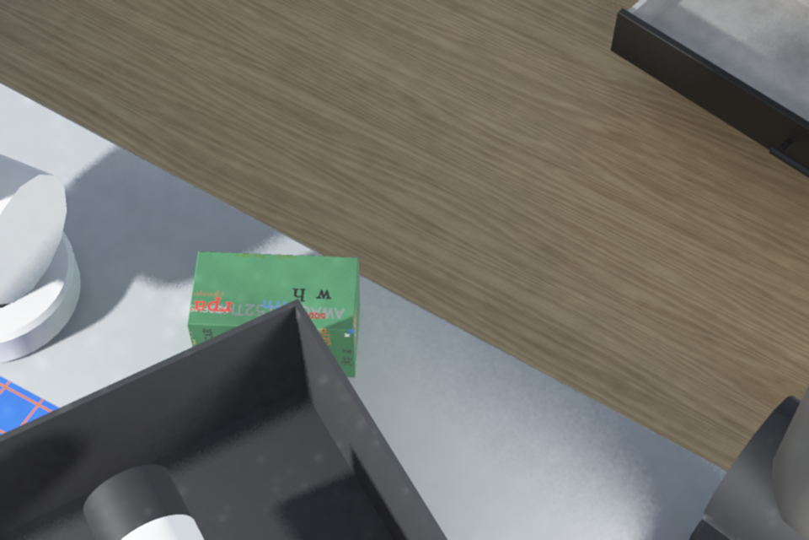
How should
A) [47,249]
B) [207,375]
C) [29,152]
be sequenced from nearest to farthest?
[207,375]
[47,249]
[29,152]

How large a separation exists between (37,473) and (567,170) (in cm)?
120.8

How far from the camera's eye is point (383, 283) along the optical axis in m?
1.914

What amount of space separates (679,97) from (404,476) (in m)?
1.339

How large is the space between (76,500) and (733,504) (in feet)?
1.536

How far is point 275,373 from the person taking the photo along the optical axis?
3.360 ft

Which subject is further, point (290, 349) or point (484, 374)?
point (484, 374)

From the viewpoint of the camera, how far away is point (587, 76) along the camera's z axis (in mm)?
2130

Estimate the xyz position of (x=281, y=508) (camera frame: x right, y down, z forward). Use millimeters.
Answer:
(-89, 172, 1010)

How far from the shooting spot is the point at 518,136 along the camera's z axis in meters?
2.063

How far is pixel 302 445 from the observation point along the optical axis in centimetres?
103.9

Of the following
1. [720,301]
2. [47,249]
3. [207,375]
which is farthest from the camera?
[720,301]

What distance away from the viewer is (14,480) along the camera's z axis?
952 millimetres

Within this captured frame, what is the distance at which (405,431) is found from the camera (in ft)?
3.442

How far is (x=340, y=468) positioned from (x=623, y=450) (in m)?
0.211

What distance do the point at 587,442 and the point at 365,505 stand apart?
0.569ft

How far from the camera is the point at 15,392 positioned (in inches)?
41.90

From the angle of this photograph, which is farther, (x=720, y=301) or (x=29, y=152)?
(x=720, y=301)

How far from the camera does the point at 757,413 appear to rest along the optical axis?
5.928 ft

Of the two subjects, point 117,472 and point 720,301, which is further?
point 720,301

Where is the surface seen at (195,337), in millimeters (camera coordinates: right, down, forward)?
(-155, 49, 1034)

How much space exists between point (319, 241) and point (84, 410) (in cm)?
103.5

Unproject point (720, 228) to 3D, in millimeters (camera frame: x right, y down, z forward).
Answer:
(445, -59, 1972)
